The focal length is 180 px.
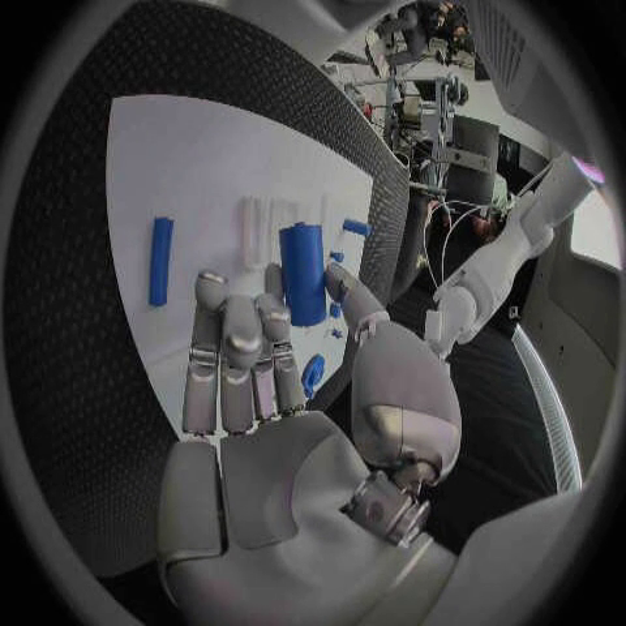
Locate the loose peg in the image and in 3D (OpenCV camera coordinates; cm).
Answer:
(159, 261), at (-10.4, -2.7, 9.2)

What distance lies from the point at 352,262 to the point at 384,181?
19.8cm

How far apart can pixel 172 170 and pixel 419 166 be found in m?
1.88

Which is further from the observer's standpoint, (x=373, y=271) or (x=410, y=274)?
(x=410, y=274)

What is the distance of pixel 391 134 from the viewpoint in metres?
0.86

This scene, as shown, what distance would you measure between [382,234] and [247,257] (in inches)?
15.55

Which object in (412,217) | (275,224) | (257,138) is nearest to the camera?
(257,138)

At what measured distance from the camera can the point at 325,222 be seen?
9.26 inches

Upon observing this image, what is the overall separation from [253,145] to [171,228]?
0.318ft

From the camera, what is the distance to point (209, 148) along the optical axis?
104mm

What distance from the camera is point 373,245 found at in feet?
1.33

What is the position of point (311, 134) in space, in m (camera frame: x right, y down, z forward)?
(0.001, -0.173, 0.173)

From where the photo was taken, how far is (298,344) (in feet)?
0.92

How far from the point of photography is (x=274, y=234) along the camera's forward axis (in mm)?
181

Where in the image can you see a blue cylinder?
(303, 271)

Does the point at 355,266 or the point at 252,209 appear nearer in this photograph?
the point at 252,209

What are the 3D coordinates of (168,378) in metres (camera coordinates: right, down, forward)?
(-0.138, 0.053, 0.132)

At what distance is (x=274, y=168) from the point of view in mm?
155

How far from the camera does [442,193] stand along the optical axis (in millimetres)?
802
